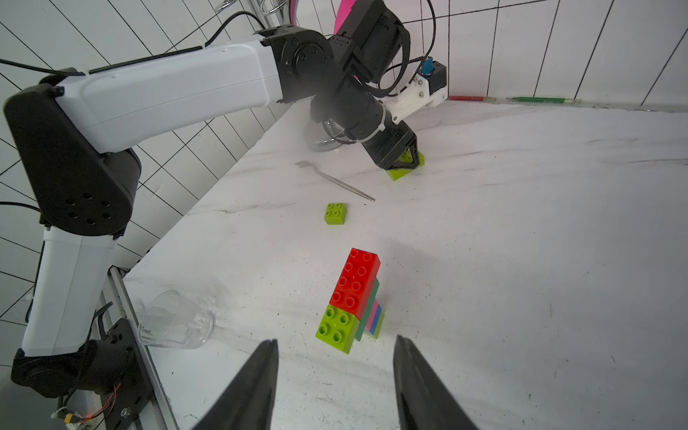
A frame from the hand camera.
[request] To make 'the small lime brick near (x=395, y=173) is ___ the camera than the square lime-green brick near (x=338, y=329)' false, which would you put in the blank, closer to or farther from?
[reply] closer to
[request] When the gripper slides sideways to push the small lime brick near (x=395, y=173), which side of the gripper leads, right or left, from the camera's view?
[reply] right
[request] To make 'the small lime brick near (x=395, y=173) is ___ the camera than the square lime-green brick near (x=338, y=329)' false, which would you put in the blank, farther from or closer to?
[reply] closer to
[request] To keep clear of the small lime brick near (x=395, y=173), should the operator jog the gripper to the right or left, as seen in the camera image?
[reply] left
